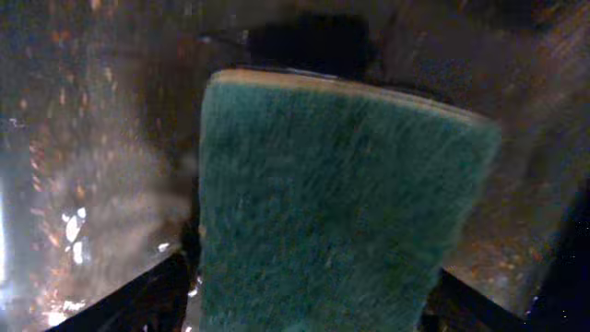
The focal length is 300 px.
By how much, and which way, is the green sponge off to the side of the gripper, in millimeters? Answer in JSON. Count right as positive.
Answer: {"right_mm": 10}
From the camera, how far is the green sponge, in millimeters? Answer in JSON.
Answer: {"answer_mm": 60}
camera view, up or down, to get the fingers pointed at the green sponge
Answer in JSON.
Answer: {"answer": "up"}
